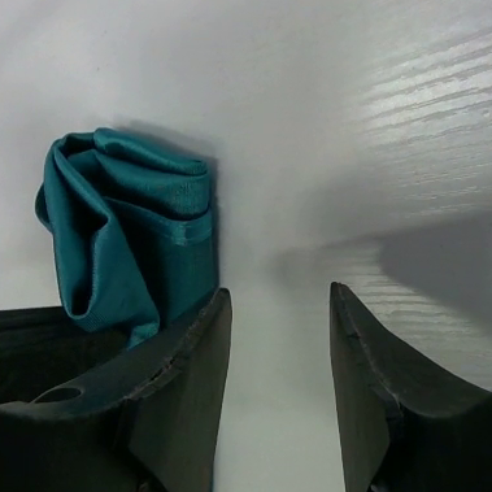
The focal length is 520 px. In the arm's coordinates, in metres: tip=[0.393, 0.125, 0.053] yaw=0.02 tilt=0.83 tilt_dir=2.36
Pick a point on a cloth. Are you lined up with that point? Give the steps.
Cloth: pixel (122, 201)
Going straight down, the gripper lands at: (325, 271)
Error right in the picture ≈ -0.069 m
Error up in the picture ≈ 0.019 m
Picture right, in the arm's axes = (cos(yaw), sin(yaw)) = (cos(0.02), sin(0.02)) = (1.000, 0.020)
Picture up, in the arm's axes = (-sin(yaw), cos(yaw)) = (-0.020, 1.000)
Move = error right × picture right + error up × picture up = -0.069 × (1.000, 0.020) + 0.019 × (-0.020, 1.000) = (-0.069, 0.018) m
Target = tip + move = (0.393, 0.125) + (-0.069, 0.018) = (0.324, 0.143) m
Distance to move = √((-0.069)² + 0.018²) = 0.071 m
Lined up (within 0.02 m)? 0.071 ≥ 0.02, so no
